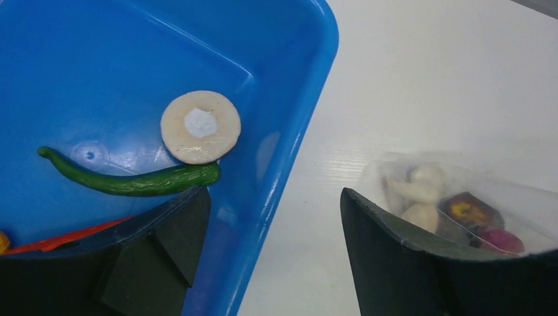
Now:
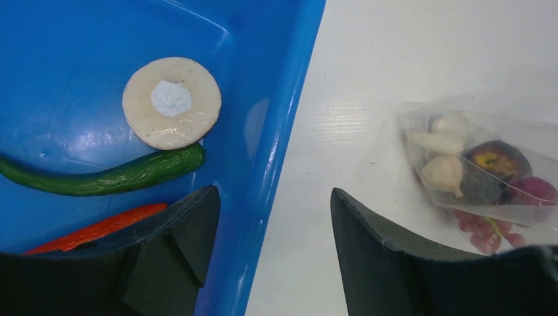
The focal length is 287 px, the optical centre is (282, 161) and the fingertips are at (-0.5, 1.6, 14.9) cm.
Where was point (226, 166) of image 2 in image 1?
[237, 186]
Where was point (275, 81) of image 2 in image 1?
[287, 118]
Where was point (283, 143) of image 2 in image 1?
[286, 171]
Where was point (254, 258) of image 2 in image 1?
[251, 261]
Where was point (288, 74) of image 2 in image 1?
[297, 114]
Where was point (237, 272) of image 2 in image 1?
[236, 276]
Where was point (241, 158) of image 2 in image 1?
[250, 180]
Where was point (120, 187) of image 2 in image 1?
[147, 190]
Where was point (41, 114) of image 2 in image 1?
[92, 124]
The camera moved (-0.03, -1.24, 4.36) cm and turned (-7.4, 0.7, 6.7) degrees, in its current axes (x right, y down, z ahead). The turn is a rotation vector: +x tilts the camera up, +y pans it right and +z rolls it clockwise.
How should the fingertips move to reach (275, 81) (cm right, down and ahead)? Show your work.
In image 1: (287, 118)
Lens distortion: small
With the camera's turn undone = (287, 118) rotated by (7.4, -0.7, -6.7) degrees = (276, 79)
Disparity in y = 79 - 81 = -2 px, too small to triangulate
Depth ≈ 18.0 cm
Right of the camera = (x - centre x) * depth / focal length = (275 - 282) * 18.0 / 287 = -0.4 cm
Down from the camera = (y - centre y) * depth / focal length = (81 - 161) * 18.0 / 287 = -5.0 cm
From the fingertips = (right, down, depth) - fingertips = (-0.4, -5.0, 18.0) - (-0.5, 1.6, 14.9) = (0.1, -6.6, 3.1) cm
Between the fingers? no
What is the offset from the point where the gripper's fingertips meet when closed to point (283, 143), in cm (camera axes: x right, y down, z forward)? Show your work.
In image 1: (286, 171)
Lens distortion: small
With the camera's turn undone = (286, 171) rotated by (7.4, -0.7, -6.7) degrees = (281, 134)
Disparity in y = 134 - 143 = -9 px, too small to triangulate
Depth ≈ 17.4 cm
Right of the camera = (x - centre x) * depth / focal length = (283 - 282) * 17.4 / 287 = 0.1 cm
Down from the camera = (y - centre y) * depth / focal length = (143 - 161) * 17.4 / 287 = -1.1 cm
From the fingertips = (right, down, depth) - fingertips = (0.1, -1.1, 17.4) - (-0.5, 1.6, 14.9) = (0.6, -2.7, 2.5) cm
Between the fingers? no
